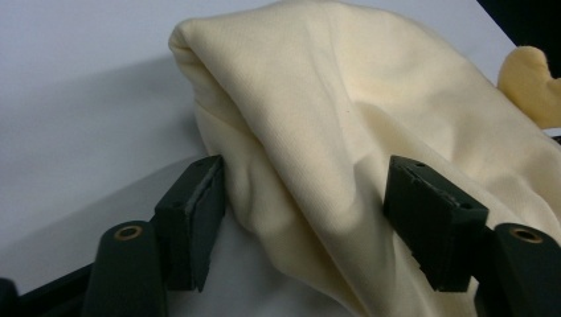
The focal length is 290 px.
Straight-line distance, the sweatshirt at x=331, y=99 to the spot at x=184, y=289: 6.6 cm.
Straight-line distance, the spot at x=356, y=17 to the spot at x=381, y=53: 2.2 cm.
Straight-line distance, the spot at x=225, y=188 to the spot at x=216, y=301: 4.0 cm.
